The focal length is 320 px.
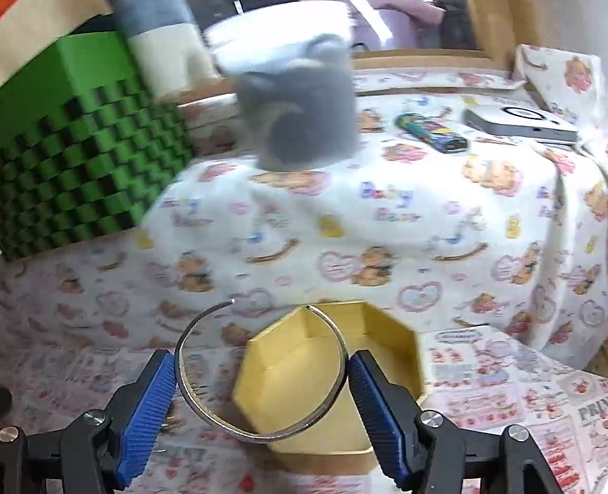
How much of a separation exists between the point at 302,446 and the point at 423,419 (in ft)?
0.47

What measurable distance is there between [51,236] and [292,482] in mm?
246

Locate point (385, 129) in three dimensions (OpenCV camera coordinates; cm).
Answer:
(7.0, -9.8, 24.9)

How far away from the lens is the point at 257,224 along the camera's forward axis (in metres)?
0.20

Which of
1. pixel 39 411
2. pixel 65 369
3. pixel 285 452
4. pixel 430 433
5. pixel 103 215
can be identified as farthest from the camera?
pixel 65 369

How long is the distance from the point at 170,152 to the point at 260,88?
0.345ft

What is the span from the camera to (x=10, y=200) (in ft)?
0.53

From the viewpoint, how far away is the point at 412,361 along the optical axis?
0.689 feet

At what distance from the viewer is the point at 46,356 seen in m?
0.28

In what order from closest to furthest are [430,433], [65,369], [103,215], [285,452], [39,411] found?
[430,433]
[285,452]
[103,215]
[39,411]
[65,369]

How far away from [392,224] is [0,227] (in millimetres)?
308

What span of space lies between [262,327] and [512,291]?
0.707 ft

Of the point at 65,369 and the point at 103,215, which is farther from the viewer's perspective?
the point at 65,369

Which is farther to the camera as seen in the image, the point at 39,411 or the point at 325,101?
the point at 39,411

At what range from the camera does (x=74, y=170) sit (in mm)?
154

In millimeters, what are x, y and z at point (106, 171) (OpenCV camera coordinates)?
(-114, -47, 157)

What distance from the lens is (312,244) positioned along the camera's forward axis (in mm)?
213

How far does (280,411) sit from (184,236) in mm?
143

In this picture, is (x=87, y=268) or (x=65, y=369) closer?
(x=87, y=268)

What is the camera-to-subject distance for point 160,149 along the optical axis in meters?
0.22

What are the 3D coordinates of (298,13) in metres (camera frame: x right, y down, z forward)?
(0.002, -0.128, 0.140)

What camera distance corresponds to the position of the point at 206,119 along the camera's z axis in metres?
0.27

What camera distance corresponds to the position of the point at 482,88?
243mm
